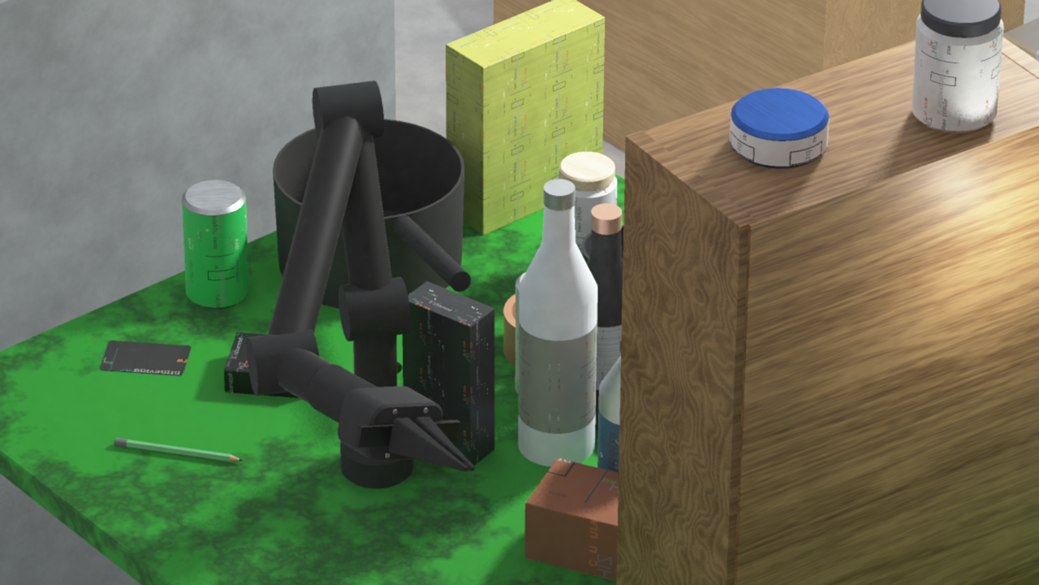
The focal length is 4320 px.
Relative to the camera, the card seen at <145, 357> sits at a depth of 442 centimetres.
The range from the camera to the spot at pixel <938, 415> is 389 centimetres.
Relative to the camera, the box seen at <523, 106> sits at a depth of 457 centimetres.
